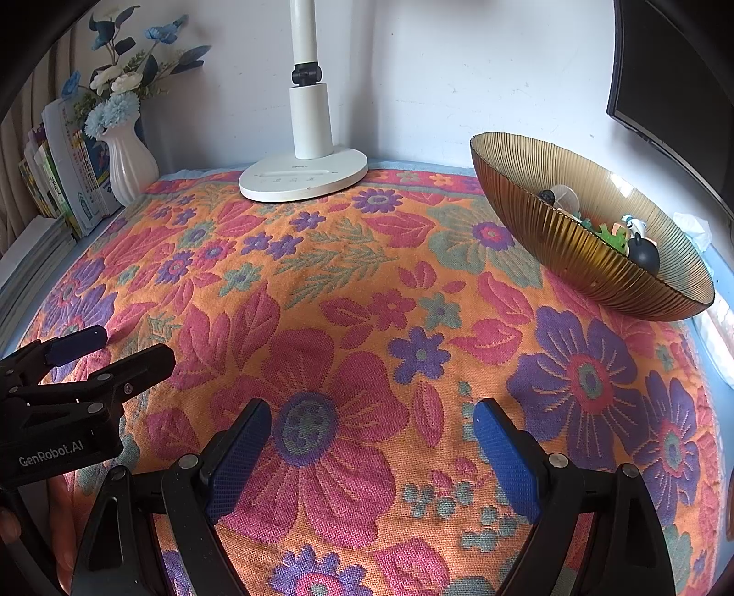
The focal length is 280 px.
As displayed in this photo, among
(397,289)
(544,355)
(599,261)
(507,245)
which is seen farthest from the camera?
(507,245)

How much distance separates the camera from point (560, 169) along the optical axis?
24.9 centimetres

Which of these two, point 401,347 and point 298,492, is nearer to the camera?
point 298,492

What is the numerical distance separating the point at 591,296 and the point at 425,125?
1.043 feet

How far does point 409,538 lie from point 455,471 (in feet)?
0.12

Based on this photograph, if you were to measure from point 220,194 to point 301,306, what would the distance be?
0.772ft

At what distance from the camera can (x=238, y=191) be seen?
28.8 cm

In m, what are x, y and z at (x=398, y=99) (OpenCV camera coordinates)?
(0.039, -0.309, 0.295)

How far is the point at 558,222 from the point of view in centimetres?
12.0

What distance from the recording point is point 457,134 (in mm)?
319

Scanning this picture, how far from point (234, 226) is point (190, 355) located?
0.14 metres

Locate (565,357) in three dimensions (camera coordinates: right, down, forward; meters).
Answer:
(0.119, 0.020, 0.141)

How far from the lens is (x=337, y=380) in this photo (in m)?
0.14

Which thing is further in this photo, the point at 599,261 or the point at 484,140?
the point at 484,140

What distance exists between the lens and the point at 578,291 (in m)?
0.17

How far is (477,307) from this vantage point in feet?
0.55

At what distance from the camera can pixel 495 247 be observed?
0.21 meters

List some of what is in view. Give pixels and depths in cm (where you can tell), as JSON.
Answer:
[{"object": "dark monitor", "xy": [675, 91]}, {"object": "white desk lamp", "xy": [305, 176], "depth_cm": 26.8}, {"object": "amber ribbed glass bowl", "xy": [573, 257]}, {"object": "bright floral towel", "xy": [348, 293], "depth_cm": 17.5}, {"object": "worktop", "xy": [722, 265]}]
